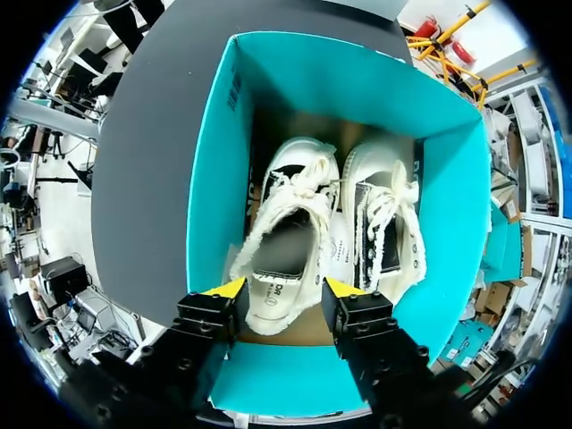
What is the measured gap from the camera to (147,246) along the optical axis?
0.856ft

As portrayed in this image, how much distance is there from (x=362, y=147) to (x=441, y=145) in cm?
12.8

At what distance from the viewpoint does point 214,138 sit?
0.123m

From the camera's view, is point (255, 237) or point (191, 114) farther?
point (191, 114)

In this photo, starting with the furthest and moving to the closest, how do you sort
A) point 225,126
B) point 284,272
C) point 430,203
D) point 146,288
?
point 146,288 > point 430,203 > point 284,272 > point 225,126

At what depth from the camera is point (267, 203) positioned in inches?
7.33

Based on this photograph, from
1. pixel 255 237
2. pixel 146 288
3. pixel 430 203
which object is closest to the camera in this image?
pixel 255 237

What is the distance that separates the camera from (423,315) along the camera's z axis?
179 millimetres

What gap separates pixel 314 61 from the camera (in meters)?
0.128

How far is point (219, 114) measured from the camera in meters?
0.120

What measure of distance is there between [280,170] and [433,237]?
22.2 centimetres

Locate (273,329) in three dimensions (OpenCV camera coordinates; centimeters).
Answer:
(-2.0, 16.2, 22.6)

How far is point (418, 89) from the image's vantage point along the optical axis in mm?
126

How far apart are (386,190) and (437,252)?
11.6 cm

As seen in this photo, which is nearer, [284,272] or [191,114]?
[284,272]

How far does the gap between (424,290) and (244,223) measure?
26.1cm

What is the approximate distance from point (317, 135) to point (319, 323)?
29.6cm

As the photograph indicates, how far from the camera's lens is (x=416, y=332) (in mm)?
179

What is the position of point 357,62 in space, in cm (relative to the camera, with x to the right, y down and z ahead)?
(6.2, -13.3, 11.8)

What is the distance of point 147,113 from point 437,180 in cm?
49.1

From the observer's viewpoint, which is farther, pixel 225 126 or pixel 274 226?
pixel 274 226

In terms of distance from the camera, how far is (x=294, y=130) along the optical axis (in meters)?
0.246

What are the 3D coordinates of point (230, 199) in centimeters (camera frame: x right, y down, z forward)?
(-5.4, -1.2, 17.2)
